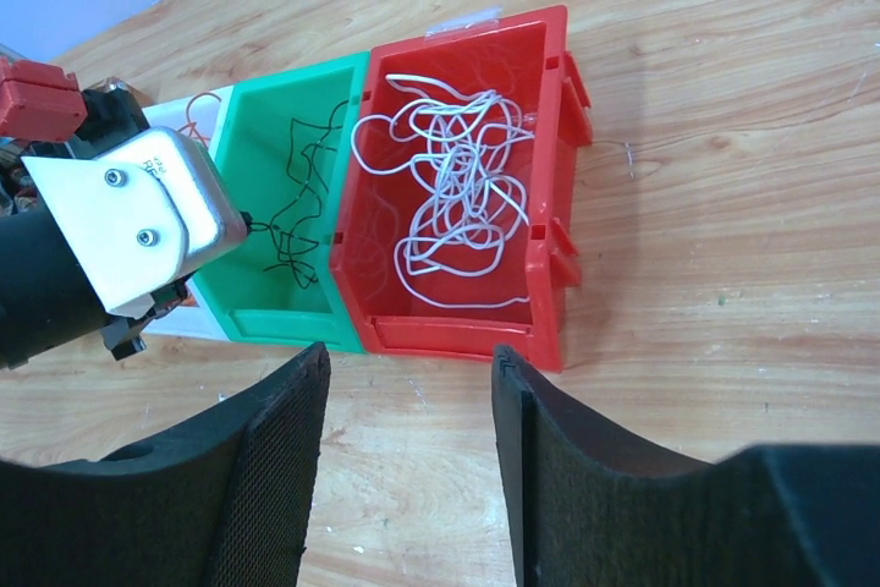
Is the closest approach of the TCP's axis to the red bin at (507, 58) within 3 centimetres?
A: No
B: Yes
A: No
Right or left: which way to slide the gripper toward the glossy plastic green bin at (276, 140)?
A: right
B: left
B: left
Compute the depth of the glossy plastic green bin at (276, 140) in camera coordinates.
A: 20.7 centimetres
B: 10.8 centimetres
C: 39.9 centimetres
D: 76.7 centimetres
C: 39.9 centimetres
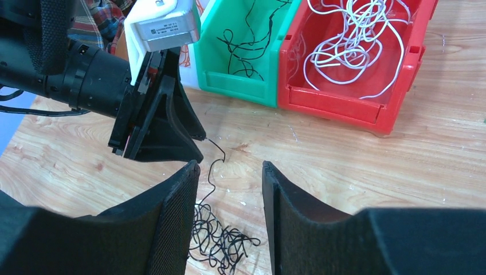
Right or left: which way to slide the gripper toward the glossy plastic green bin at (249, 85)?
A: right
B: left
A: right
Compute the depth of the glossy plastic green bin in camera coordinates.
A: 54.5 centimetres
B: 30.1 centimetres
B: 30.1 centimetres
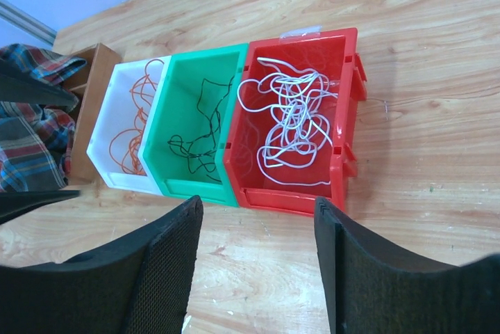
Right or left: which way to slide the gripper toward the glossy plastic green bin at (182, 149)?
A: right
B: left
B: left
Compute the depth of the glossy plastic green bin at (182, 149) in camera coordinates.
A: 28.6 centimetres
B: 40.5 centimetres
B: 40.5 centimetres
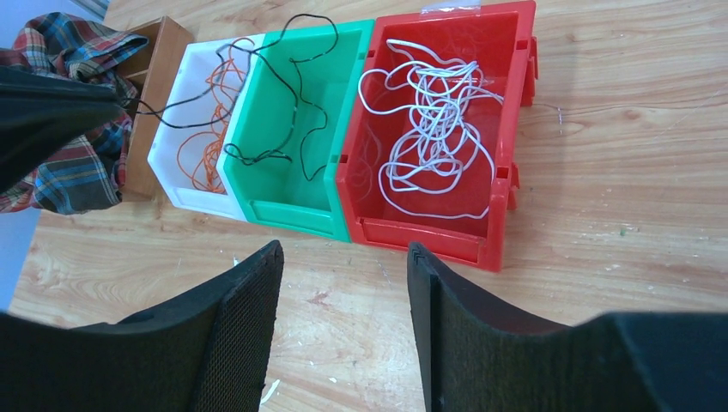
Right or left: which way to slide the gripper toward the white bin at (201, 60)?
A: left
B: right
A: left
Compute the depth of the white bin at (201, 60) in camera coordinates.
A: 21.6 centimetres
B: 41.7 centimetres
B: 41.7 centimetres
